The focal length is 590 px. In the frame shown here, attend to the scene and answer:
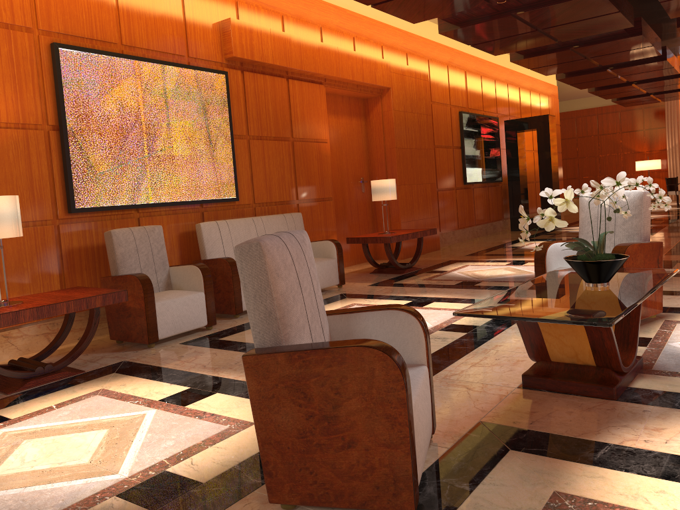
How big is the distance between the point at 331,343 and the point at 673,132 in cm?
2298

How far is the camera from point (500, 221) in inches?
529

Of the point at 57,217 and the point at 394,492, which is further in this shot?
the point at 57,217

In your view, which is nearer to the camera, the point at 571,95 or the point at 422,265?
the point at 422,265

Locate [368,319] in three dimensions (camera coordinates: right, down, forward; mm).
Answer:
(122, 382, 2549)

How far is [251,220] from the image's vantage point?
6488mm

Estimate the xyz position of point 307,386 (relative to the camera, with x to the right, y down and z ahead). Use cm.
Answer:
(-11, 52, 198)

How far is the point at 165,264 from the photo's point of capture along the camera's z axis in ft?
17.5

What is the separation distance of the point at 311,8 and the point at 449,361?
5837 mm

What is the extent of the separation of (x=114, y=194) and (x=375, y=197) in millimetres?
3557

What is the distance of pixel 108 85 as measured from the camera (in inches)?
212

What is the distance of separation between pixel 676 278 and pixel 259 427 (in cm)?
537

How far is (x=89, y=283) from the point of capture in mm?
5246

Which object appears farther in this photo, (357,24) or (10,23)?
(357,24)

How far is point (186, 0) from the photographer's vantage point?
6214mm

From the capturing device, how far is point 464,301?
5.64m

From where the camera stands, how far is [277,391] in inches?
79.1

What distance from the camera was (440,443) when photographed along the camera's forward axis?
2531 millimetres

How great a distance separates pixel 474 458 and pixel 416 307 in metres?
3.14

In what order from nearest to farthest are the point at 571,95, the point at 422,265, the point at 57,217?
the point at 57,217, the point at 422,265, the point at 571,95

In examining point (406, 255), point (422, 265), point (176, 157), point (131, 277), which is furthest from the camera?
point (406, 255)

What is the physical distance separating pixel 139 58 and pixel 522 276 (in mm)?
4755

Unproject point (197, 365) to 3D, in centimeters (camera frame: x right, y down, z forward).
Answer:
(-99, 93, 409)
